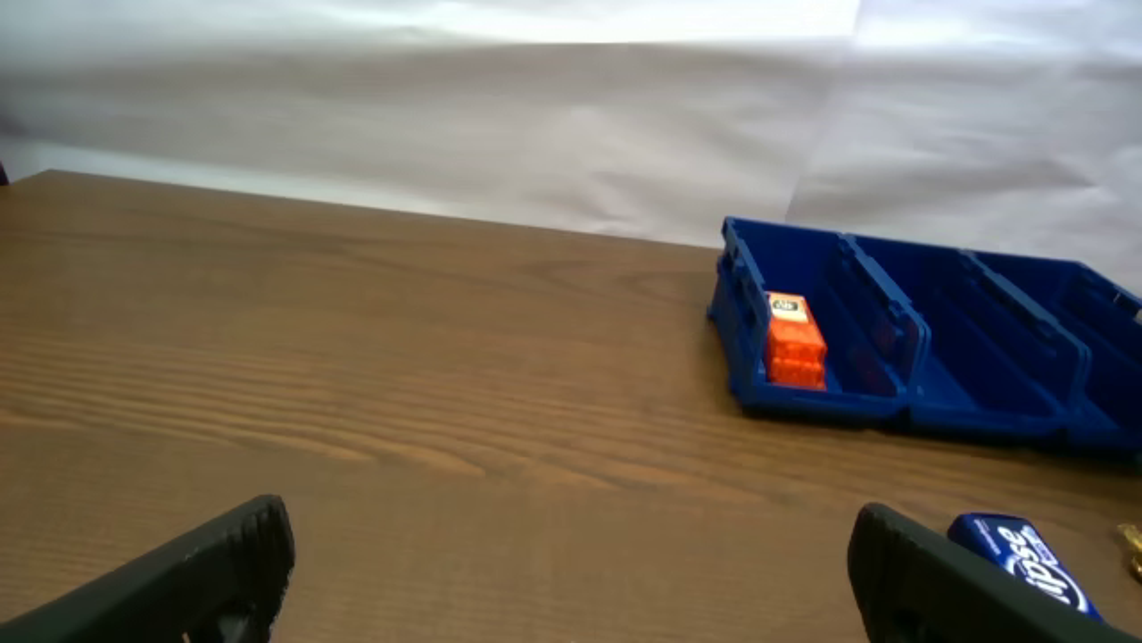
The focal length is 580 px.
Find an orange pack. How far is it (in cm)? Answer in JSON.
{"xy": [794, 342], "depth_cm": 39.4}
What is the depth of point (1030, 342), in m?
0.384
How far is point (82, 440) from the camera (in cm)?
31.1
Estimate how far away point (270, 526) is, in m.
0.094
